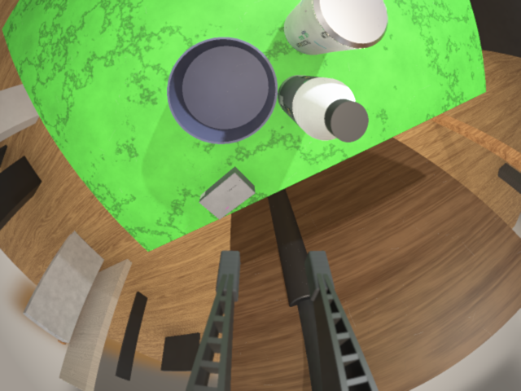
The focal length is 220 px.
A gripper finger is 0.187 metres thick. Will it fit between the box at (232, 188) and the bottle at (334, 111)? No.
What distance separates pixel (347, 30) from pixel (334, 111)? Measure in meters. 0.067 metres.
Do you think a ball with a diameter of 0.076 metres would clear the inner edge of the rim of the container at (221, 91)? Yes.
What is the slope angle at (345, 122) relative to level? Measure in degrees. 0°.
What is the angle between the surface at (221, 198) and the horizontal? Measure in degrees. 0°.
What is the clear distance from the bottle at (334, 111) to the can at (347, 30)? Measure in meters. 0.028 metres.
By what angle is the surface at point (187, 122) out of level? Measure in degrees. 89°.
